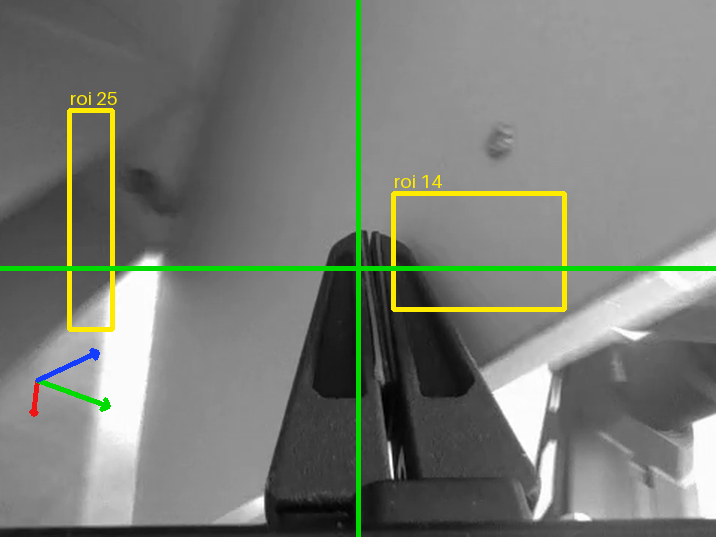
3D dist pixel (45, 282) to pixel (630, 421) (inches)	24.0
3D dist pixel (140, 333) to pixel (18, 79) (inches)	17.1
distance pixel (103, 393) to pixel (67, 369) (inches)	2.2
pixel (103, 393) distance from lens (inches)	25.1
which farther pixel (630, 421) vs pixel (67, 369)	pixel (67, 369)
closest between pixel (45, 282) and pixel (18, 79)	pixel (18, 79)
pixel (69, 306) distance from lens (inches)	20.7
